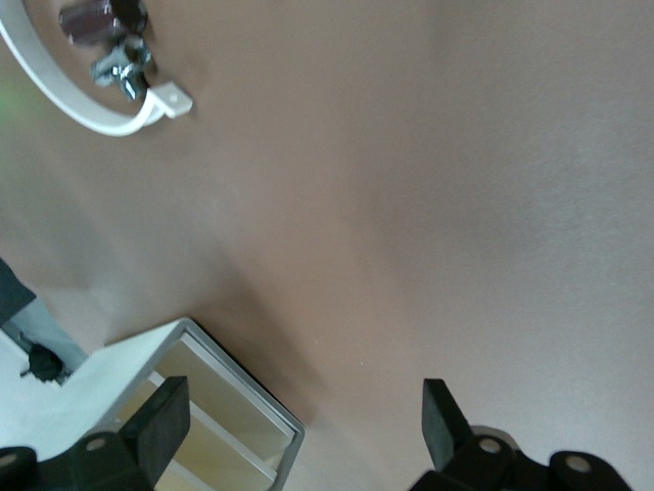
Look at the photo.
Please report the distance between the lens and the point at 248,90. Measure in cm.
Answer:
29.5
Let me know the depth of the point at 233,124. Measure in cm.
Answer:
32.0
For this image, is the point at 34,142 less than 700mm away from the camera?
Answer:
yes
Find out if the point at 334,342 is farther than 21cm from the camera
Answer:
yes
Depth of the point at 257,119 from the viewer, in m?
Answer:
0.308
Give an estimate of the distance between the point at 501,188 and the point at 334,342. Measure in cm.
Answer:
26.5
